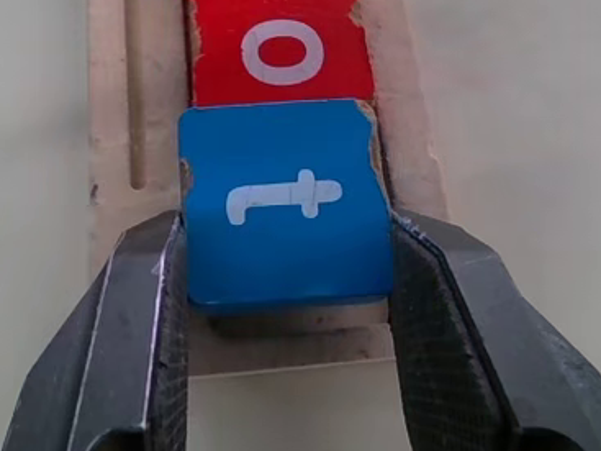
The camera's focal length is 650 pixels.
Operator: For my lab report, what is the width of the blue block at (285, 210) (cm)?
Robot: Roughly 3.0 centimeters.
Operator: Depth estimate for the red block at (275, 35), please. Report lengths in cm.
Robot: Maybe 11.1 centimeters.
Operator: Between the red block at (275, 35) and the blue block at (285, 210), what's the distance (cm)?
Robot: That's roughly 3.3 centimeters.
